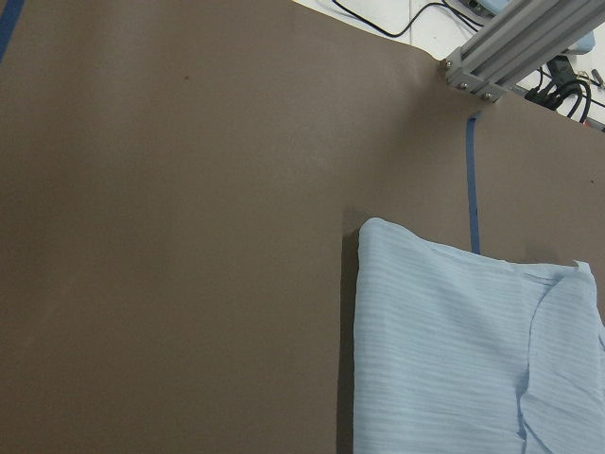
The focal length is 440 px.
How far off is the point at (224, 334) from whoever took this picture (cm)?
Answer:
29.0 cm.
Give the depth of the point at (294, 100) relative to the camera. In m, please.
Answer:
0.369 m.
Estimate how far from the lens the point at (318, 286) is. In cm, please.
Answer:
32.8 cm.
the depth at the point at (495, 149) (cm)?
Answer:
45.3 cm.
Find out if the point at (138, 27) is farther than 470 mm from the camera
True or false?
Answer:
False.
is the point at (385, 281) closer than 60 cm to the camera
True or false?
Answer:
True.
